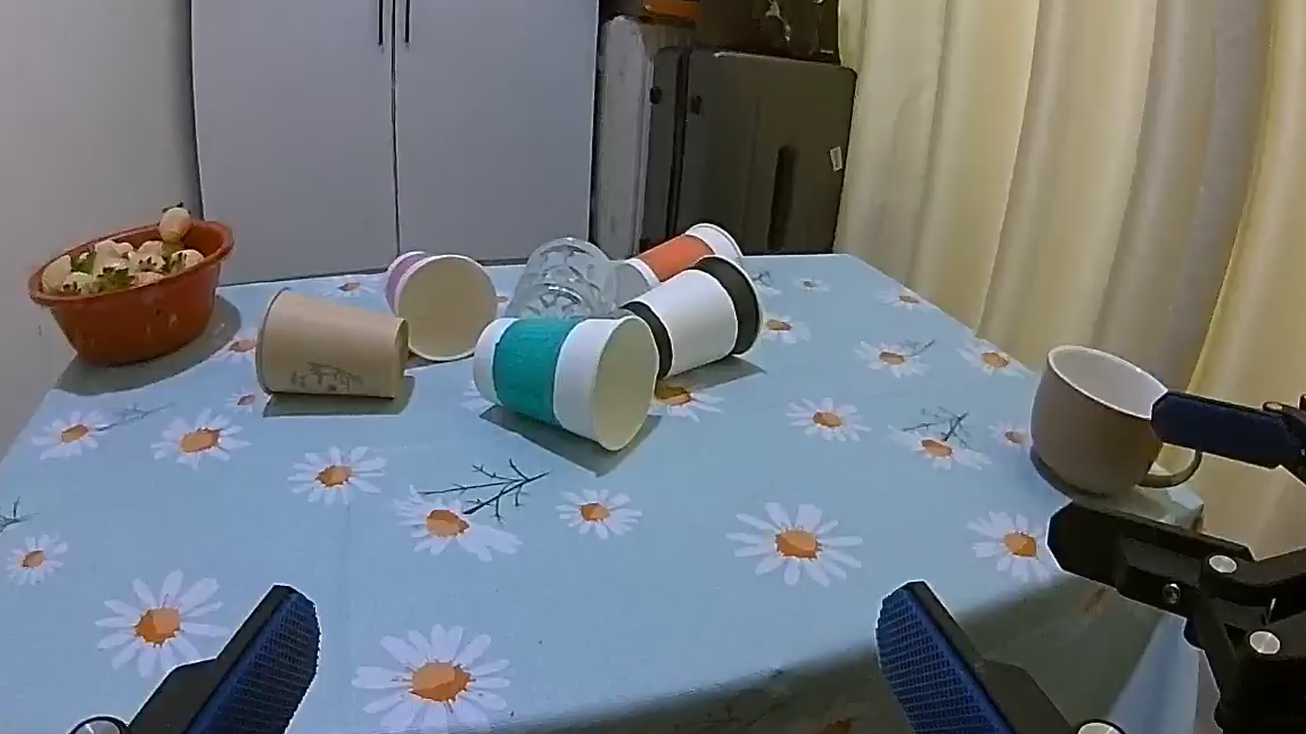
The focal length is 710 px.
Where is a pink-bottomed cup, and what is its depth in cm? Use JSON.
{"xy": [443, 305], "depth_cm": 47.6}
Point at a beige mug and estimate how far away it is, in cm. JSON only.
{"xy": [1101, 422], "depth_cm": 34.3}
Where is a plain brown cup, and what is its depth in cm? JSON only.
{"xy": [333, 345], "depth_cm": 40.9}
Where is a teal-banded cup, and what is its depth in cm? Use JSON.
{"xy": [572, 379], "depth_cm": 37.3}
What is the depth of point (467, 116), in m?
1.611
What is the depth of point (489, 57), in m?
1.554
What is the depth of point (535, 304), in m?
0.464
